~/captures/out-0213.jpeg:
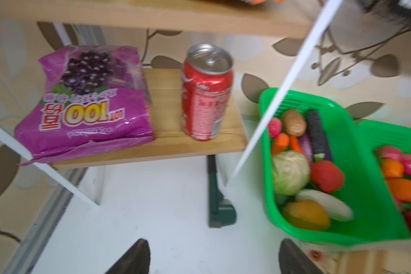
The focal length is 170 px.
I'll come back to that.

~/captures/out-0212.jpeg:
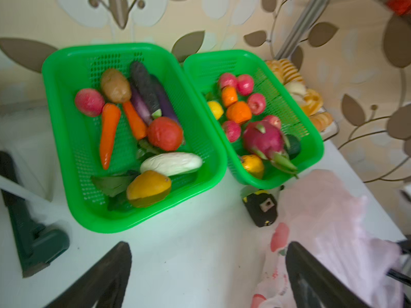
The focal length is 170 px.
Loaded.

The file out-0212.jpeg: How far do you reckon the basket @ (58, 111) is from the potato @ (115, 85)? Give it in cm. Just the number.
12
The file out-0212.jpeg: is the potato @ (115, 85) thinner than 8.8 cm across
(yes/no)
Yes.
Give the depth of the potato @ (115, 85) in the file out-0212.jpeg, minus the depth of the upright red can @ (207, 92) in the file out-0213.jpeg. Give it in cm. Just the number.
18
